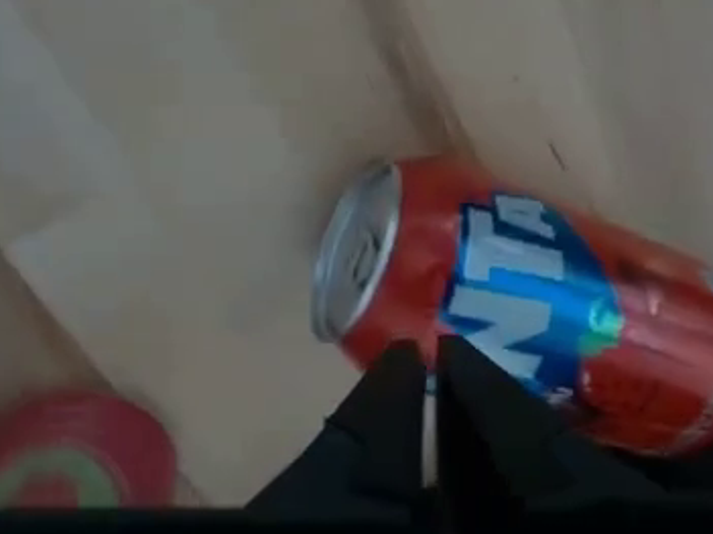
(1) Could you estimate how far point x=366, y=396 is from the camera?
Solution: around 8.1 centimetres
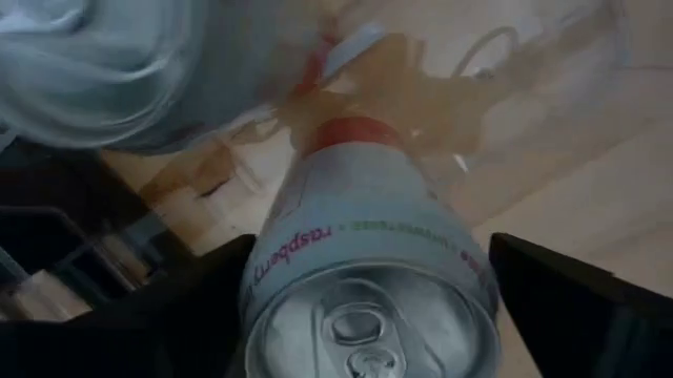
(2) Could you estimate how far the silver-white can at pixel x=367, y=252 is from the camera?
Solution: around 6.8 centimetres
